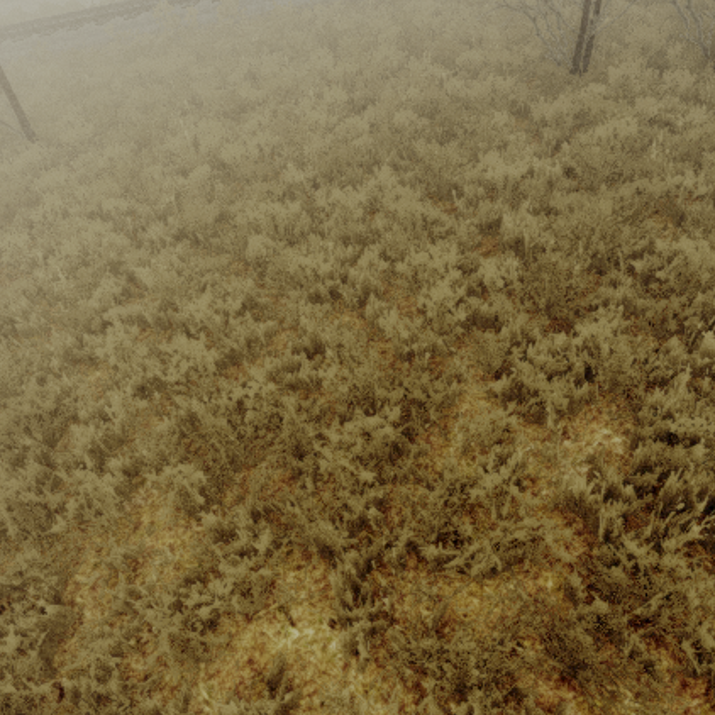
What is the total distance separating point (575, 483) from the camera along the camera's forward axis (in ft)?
12.6

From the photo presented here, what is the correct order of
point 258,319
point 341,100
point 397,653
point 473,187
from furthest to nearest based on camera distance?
point 341,100 → point 473,187 → point 258,319 → point 397,653

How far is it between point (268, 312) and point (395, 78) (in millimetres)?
6313

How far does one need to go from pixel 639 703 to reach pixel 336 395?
2.68m

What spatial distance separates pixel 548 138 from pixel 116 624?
7.56 metres

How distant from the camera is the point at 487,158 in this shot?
265 inches

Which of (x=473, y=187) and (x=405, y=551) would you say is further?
(x=473, y=187)

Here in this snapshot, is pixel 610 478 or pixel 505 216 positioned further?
pixel 505 216

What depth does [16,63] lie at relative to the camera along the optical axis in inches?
607

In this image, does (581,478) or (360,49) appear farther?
(360,49)

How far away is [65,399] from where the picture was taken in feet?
17.0

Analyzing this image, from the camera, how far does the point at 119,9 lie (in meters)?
17.7

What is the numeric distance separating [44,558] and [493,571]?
3.22m

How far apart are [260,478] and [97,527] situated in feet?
4.29

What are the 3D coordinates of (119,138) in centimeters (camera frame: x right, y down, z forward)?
(-444, -408, 965)

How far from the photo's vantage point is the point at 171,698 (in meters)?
3.36

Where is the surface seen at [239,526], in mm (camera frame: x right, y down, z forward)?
(-828, 1166, 3731)

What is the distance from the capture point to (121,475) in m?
4.30

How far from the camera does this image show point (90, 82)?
12868mm

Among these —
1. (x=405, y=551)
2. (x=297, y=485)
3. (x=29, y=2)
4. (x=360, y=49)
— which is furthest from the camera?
(x=29, y=2)

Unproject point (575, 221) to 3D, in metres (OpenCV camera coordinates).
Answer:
(2.12, -1.35, 5.52)

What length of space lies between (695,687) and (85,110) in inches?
544

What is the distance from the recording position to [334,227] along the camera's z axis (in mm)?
6496
